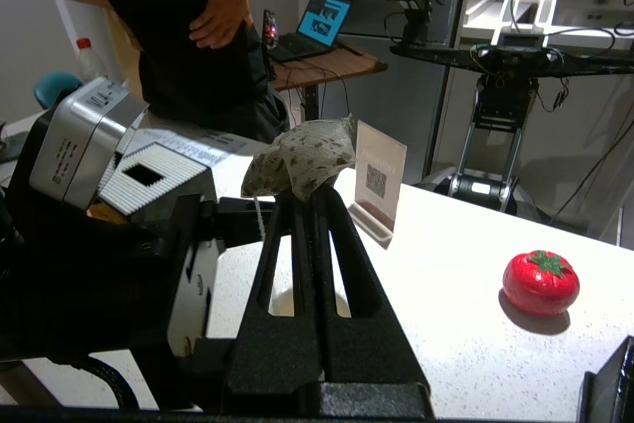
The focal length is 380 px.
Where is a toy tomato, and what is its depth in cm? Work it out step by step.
Location: (541, 283)
Endpoints: (526, 312), (555, 254)
Apparent size = √((555 - 526)² + (312 - 254)²) = 65 px
Real size ≈ 7.7 cm
Depth = focal length · real size / apparent size = 380 · 7.7 / 65 = 45.0 cm
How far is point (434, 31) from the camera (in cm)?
130.0
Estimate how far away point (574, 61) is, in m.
0.99
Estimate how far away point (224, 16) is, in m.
0.78
